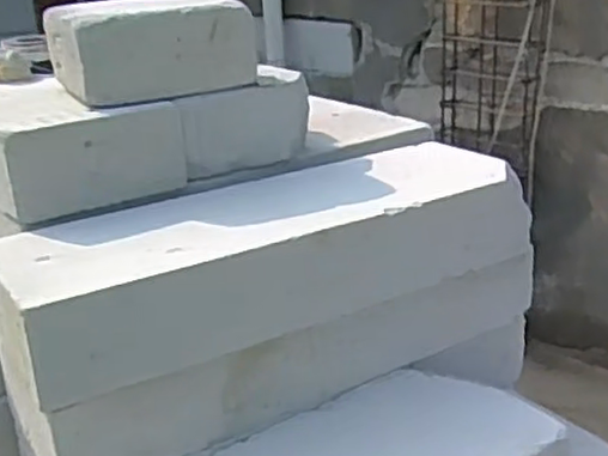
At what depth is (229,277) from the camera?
799mm

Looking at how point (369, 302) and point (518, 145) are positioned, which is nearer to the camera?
point (369, 302)

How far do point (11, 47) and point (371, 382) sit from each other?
0.667 m

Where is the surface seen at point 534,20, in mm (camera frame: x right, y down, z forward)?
(766, -688, 2749)

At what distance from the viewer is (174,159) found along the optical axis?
96.2 centimetres

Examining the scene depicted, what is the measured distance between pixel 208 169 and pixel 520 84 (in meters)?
2.063

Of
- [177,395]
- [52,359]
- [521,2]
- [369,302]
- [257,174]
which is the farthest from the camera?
[521,2]

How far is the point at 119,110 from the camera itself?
3.028 ft

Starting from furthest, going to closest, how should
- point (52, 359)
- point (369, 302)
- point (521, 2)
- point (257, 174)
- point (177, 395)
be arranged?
1. point (521, 2)
2. point (257, 174)
3. point (369, 302)
4. point (177, 395)
5. point (52, 359)

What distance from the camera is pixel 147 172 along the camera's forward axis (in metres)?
0.945

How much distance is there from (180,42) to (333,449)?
1.574 ft

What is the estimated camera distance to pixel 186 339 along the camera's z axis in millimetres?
791

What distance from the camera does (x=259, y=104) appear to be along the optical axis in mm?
1009

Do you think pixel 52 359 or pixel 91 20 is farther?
pixel 91 20

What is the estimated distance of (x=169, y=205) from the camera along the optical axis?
0.963 meters

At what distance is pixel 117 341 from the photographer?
0.749m

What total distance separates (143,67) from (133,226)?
0.177m

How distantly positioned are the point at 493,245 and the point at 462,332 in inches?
4.42

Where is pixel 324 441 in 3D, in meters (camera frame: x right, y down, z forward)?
(0.023, 0.229, 0.889)

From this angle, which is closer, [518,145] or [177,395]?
[177,395]

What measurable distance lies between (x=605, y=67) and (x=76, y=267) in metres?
2.309

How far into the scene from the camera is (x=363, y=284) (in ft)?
2.884

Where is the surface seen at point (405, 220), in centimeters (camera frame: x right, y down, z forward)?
(10.8, -0.8, 88.3)
